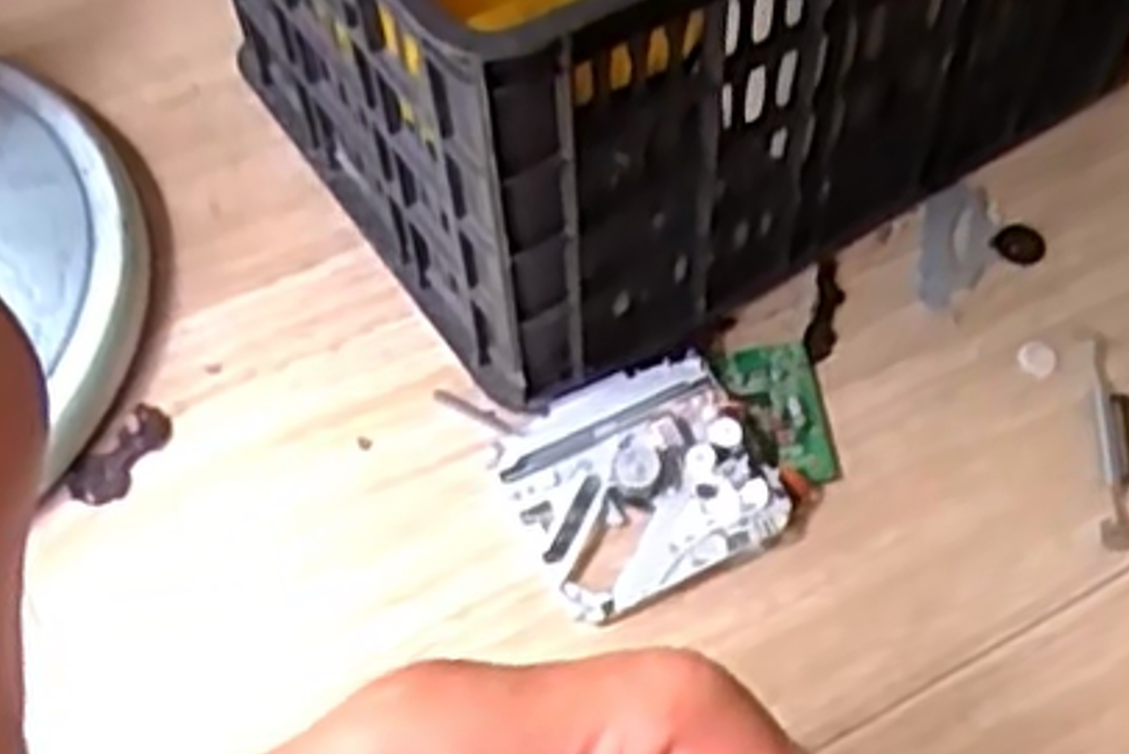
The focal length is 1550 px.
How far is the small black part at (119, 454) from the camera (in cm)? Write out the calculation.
Opposite edges: (164, 412), (77, 502)
Actual span ≈ 6.2 cm
Span in the image = √((164 - 77)² + (502 - 412)²) = 125 px
Distance = focal length × actual span / span in the image = 1550 × 6.2 / 125 = 76.9 cm
